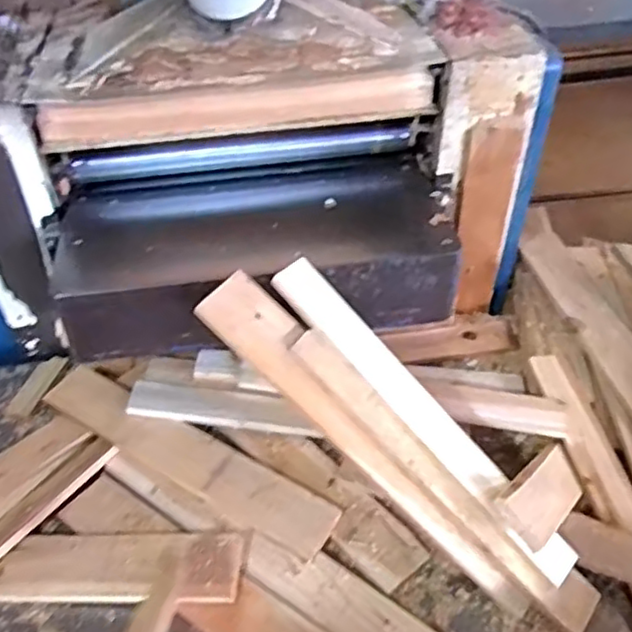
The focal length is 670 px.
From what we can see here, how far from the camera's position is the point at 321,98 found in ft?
2.97

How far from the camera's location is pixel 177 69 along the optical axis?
0.85 metres

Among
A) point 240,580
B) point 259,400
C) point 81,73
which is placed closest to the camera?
point 240,580

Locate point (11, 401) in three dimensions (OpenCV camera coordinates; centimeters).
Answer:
(-48.2, 13.5, 101.7)

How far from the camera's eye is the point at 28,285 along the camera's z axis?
1.00 m

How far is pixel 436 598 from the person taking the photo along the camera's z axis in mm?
788

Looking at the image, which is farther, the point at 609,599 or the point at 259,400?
the point at 259,400

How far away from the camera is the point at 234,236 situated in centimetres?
91.6

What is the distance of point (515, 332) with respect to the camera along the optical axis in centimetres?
111.0

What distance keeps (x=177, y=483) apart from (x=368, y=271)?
1.251 ft

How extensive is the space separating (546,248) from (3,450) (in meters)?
0.93

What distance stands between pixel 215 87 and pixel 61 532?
61.8 cm

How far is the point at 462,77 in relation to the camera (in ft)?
2.89

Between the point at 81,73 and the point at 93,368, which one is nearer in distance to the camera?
the point at 81,73

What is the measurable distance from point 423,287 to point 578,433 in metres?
0.29

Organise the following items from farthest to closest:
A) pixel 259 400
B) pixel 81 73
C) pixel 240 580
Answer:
pixel 259 400
pixel 81 73
pixel 240 580

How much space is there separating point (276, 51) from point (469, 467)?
570mm

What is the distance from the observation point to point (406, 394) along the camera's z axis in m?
0.80

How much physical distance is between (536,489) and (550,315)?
36.6 cm

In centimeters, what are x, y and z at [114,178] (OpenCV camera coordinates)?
(-30.3, -20.5, 99.0)

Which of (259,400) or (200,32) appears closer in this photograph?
(200,32)

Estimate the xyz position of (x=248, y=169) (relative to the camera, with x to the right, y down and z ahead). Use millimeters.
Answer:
(-105, -221, 1019)

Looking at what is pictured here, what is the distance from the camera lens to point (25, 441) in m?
0.94
